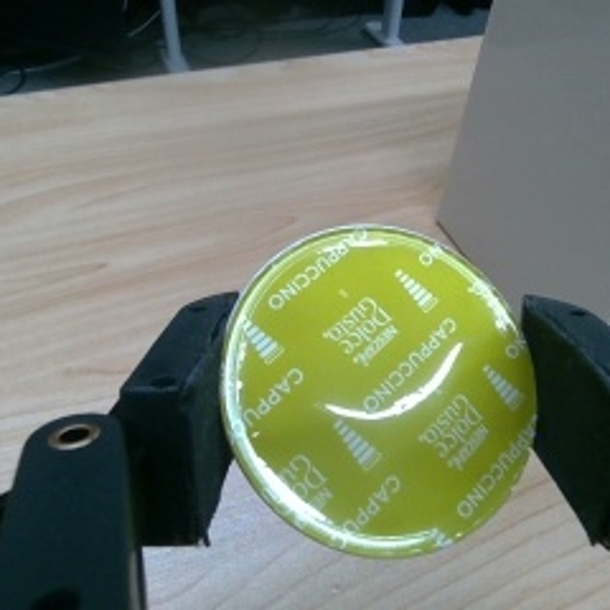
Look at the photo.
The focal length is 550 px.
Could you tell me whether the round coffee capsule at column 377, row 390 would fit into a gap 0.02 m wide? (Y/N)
N
